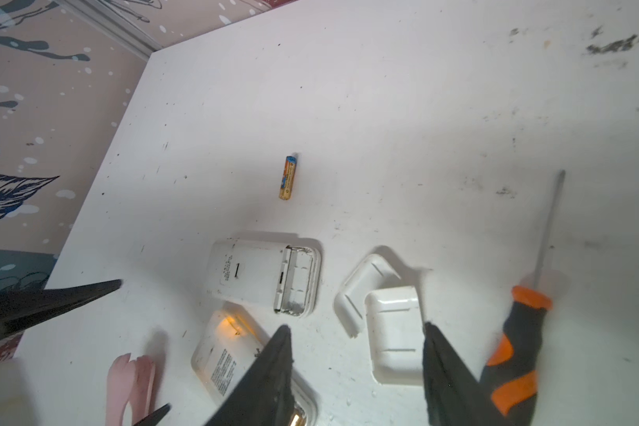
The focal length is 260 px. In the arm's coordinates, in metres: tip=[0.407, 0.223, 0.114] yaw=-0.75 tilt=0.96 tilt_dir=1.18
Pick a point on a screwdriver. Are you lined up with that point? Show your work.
Screwdriver: at (509, 374)
Going straight down, the gripper lands at: (422, 323)
Gap right in the picture ≈ 0.047 m
Gap up in the picture ≈ -0.020 m
Picture right, in the arm's axes = (cos(yaw), sin(yaw)) = (cos(-0.75), sin(-0.75)) = (0.732, -0.682)
Picture up, in the arm's axes = (-sin(yaw), cos(yaw)) = (0.682, 0.732)
Move = gap right * picture right + gap up * picture up = 0.047 * (0.732, -0.682) + (-0.020) * (0.682, 0.732) = (0.021, -0.047) m
Goal = tip + move = (0.407, 0.223) + (0.021, -0.047) = (0.428, 0.176) m
Length of the move = sqrt(0.021^2 + (-0.047)^2) = 0.051 m
Lined up (within 0.02 m)? 0.051 >= 0.02, so no
